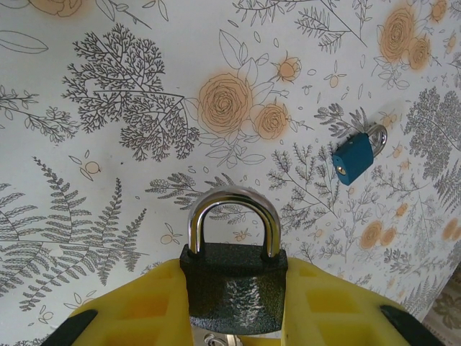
**Does the small blue padlock at pixel (354, 156) need to move down or up in the image so that it reaches the dark padlock at pixel (234, 285)?
(1) down
(2) up**
1

**If the dark padlock at pixel (234, 285) is the reference, is the small blue padlock at pixel (354, 156) farther from the camera or closer?
(1) closer
(2) farther**
2

**Must the small blue padlock at pixel (354, 156) go left or right to be in the horizontal centre of the picture?
(1) left
(2) right**
1

**Is the dark padlock at pixel (234, 285) on the right-hand or left-hand side of the small blue padlock at pixel (354, 156) in this picture?
(1) left
(2) right**
1

